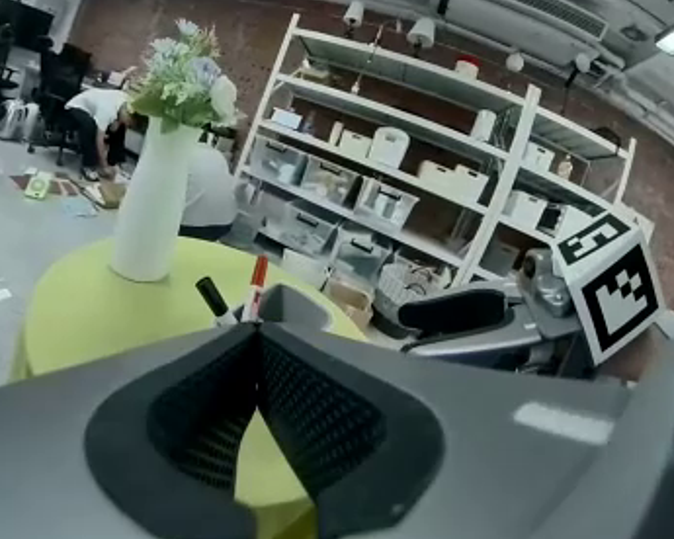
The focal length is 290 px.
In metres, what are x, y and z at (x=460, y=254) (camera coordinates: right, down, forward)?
(0.993, -0.089, 2.453)

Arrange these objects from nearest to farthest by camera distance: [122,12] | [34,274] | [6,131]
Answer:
[34,274], [6,131], [122,12]

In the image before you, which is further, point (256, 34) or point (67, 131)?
point (256, 34)

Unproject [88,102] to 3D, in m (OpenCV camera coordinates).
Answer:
(-2.077, -1.347, 1.638)

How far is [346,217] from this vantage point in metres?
2.391

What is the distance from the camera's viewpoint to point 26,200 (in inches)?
46.16

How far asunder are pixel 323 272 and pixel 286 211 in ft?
1.776

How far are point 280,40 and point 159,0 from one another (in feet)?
6.761

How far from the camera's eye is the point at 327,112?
2562mm

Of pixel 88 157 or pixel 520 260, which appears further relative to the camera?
pixel 520 260

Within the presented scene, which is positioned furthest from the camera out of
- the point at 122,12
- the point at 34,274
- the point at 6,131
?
the point at 122,12

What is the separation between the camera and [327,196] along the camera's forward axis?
7.575 ft

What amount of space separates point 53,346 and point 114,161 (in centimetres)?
284.7

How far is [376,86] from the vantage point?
247.3 centimetres

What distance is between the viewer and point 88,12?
7.820 feet

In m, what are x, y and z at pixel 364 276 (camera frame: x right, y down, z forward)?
(0.210, 0.054, 2.372)

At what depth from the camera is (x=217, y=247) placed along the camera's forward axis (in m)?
0.597

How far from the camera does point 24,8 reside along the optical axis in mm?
1495

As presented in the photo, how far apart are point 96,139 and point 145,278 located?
2.449 m

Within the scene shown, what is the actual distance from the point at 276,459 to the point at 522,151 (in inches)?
95.68

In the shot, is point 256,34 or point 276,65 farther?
point 256,34

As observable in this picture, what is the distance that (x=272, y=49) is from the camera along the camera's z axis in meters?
2.490

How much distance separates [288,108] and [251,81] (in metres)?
0.589
